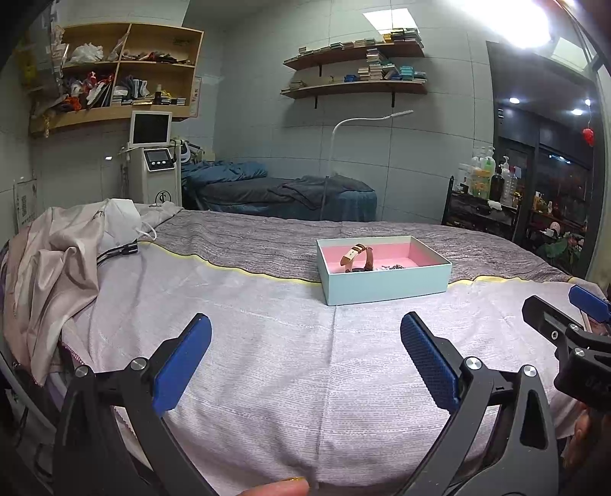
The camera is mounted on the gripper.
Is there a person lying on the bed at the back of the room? No, nobody is lying there.
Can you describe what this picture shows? Black grippers with blue pads reach over a bed or table covered in pale fabric, where an open light blue box with a pink interior sits, in a room with shelves, a white machine with a screen and another bed behind.
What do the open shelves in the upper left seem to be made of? Light-coloured wood
Quick one: how much further out is the spot at pixel (127, 264) than the light blue box at pixel (385, 284)? Roughly 4.9 centimeters.
